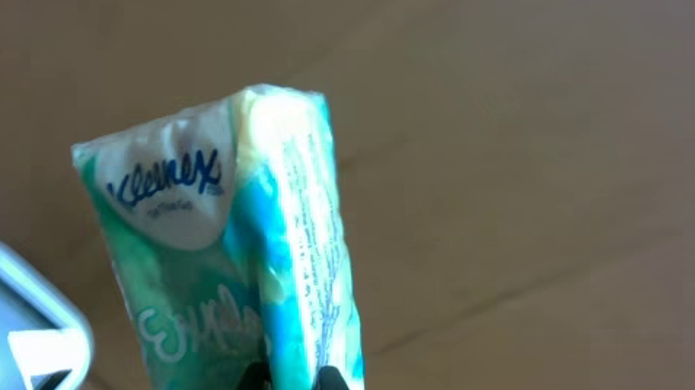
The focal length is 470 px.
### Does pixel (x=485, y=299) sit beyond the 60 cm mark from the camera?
Nope

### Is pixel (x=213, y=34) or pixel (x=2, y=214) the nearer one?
Pixel (x=213, y=34)

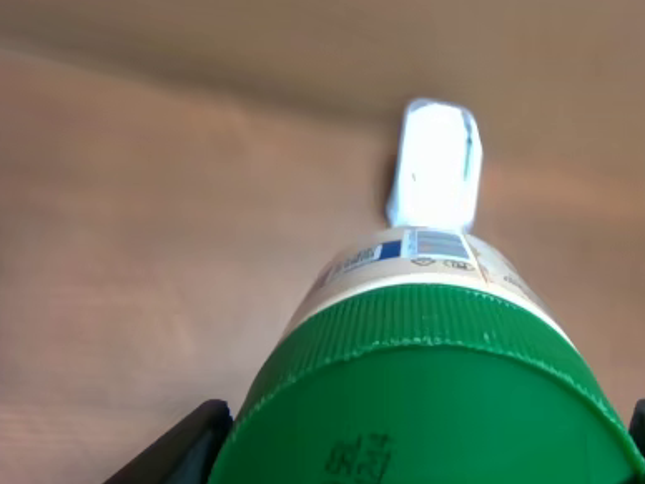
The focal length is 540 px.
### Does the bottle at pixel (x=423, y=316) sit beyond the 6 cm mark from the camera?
Yep

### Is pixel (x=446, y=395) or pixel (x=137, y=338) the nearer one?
Pixel (x=446, y=395)

